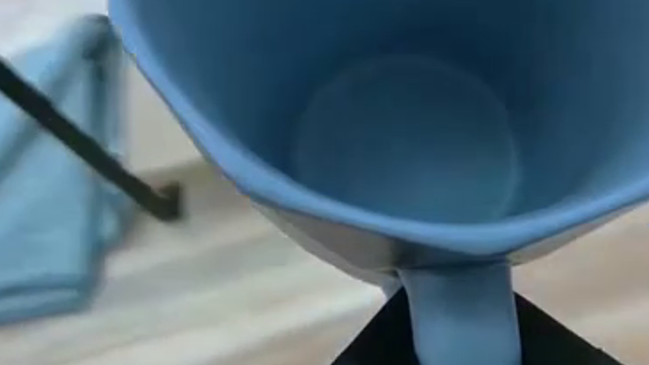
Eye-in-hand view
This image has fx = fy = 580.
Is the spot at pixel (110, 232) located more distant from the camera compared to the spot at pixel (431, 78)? yep
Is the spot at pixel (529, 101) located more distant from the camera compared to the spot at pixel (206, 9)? yep
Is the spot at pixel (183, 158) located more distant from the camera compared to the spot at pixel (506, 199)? yep
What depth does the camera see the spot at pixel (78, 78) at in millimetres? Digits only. 363
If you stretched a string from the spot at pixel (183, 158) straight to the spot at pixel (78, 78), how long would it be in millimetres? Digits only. 119
